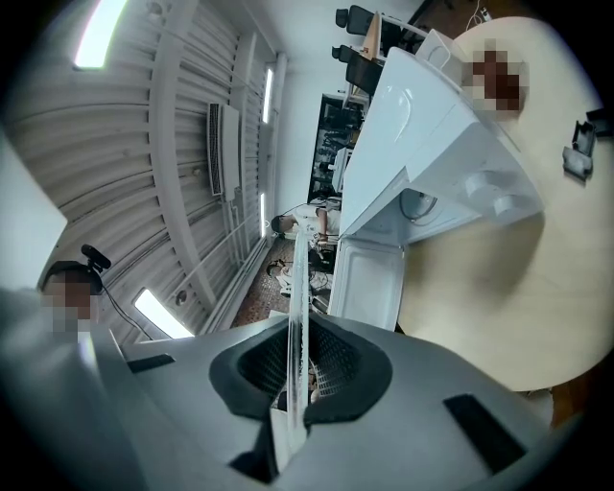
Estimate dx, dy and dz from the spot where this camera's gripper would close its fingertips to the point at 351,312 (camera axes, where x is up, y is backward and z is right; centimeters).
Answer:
(-16.2, -31.9, 15.9)

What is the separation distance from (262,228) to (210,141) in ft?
9.779

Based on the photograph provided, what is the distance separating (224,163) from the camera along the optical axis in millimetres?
2060

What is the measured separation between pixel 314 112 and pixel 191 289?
16.168 ft

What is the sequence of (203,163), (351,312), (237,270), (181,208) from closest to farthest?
(351,312) → (181,208) → (203,163) → (237,270)

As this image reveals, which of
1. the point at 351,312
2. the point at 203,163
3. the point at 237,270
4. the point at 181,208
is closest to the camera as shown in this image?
the point at 351,312

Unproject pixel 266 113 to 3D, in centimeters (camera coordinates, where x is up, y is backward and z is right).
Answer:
(289.9, -248.1, -83.1)

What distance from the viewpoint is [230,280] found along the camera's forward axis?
353.5 cm

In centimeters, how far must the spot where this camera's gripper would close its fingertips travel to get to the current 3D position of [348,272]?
36.9

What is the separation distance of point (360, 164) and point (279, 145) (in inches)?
165.35

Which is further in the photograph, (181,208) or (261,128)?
(261,128)

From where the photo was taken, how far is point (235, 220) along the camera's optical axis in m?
3.050

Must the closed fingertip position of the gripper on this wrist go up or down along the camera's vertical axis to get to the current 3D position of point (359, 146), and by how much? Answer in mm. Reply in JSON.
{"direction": "up", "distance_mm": 336}

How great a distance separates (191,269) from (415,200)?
8.751 feet

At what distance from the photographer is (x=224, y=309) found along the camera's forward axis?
271.0 centimetres

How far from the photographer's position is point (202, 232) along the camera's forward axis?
232.7 centimetres

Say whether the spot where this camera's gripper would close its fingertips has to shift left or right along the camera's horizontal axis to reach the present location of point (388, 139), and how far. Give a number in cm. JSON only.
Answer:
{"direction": "right", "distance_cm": 14.2}

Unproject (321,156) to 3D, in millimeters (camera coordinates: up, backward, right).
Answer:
(2443, -3621, 493)

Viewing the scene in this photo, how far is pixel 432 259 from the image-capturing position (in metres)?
0.328

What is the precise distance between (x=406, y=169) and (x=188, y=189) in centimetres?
262.1

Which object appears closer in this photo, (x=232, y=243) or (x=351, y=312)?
(x=351, y=312)

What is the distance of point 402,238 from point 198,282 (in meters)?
2.831

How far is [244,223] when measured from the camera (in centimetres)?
343.3

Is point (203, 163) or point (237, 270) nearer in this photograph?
point (203, 163)

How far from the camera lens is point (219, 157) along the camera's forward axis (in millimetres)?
1910

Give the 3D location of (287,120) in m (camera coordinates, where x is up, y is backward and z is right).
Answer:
(3.338, -3.149, -0.445)

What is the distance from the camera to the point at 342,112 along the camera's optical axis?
9.332 ft
